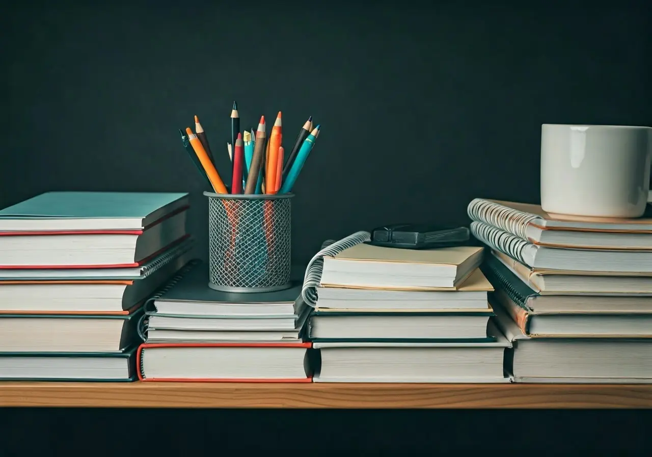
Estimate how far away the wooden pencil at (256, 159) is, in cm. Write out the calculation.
Opposite edges: (264, 117), (248, 194)
Physical span parallel to the image plane ≈ 9.8 cm
Apparent span = √((264 − 248)² + (194 − 117)²) = 79 px
Focal length ≈ 670 px
Depth = focal length × physical span / apparent span = 670 × 9.8 / 79 = 83.1 cm
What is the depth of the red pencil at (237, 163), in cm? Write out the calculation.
Opposite edges: (239, 133), (236, 194)
Physical span parallel to the image plane ≈ 7.7 cm
Apparent span = √((239 − 236)² + (194 − 133)²) = 61 px
Depth = focal length × physical span / apparent span = 670 × 7.7 / 61 = 84.6 cm
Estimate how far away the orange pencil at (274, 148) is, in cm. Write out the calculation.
Opposite edges: (278, 111), (271, 194)
Physical span parallel to the image plane ≈ 10.5 cm
Apparent span = √((278 − 271)² + (194 − 111)²) = 83 px
Depth = focal length × physical span / apparent span = 670 × 10.5 / 83 = 84.8 cm
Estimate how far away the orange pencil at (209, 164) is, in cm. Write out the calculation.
Opposite edges: (188, 127), (223, 194)
Physical span parallel to the image plane ≈ 9.5 cm
Apparent span = √((223 − 188)² + (194 − 127)²) = 76 px
Depth = focal length × physical span / apparent span = 670 × 9.5 / 76 = 83.8 cm
